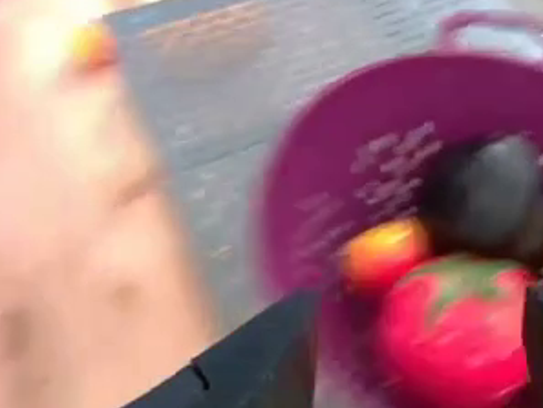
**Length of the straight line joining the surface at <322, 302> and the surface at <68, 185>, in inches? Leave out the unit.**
11.8

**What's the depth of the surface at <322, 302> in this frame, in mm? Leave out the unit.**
210

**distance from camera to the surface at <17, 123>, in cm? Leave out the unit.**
49.4

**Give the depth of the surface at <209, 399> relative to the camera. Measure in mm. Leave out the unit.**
68

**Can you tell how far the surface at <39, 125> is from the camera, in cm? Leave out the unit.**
49.1

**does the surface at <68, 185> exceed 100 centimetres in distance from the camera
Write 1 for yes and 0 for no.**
0

